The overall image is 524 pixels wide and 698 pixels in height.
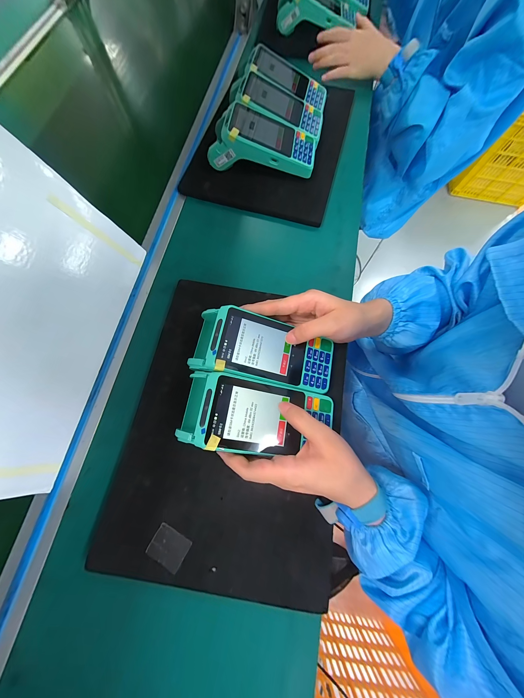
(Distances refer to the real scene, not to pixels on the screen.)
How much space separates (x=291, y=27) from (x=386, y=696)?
5.137 ft

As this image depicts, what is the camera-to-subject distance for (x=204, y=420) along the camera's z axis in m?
0.218

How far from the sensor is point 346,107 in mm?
450

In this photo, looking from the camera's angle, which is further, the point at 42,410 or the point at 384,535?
the point at 42,410

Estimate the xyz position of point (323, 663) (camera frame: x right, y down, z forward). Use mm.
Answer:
(172, 880, 623)

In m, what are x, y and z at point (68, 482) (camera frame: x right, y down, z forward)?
(-0.221, 0.153, 0.255)

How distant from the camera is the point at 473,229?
1.375 meters

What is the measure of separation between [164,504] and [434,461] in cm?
28.2

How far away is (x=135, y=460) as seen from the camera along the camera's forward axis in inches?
10.11

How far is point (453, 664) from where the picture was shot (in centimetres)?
20.4

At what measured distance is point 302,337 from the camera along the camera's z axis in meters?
0.249

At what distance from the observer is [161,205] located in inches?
14.53

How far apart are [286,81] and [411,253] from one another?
1.582 m

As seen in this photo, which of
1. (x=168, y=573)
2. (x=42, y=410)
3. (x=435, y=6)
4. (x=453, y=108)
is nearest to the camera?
(x=168, y=573)

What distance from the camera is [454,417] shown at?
20.2cm

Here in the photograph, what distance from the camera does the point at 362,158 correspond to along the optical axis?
41.9cm

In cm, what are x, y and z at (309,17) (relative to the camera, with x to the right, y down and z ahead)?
(9.9, -68.5, 46.1)

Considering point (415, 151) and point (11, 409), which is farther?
point (415, 151)

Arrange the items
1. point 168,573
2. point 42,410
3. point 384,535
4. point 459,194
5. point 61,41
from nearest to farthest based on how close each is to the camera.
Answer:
point 384,535 → point 168,573 → point 42,410 → point 61,41 → point 459,194

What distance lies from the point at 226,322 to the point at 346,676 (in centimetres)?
99.6

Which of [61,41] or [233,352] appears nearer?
[233,352]

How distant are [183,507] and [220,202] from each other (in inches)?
17.55

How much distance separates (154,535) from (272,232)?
434 mm
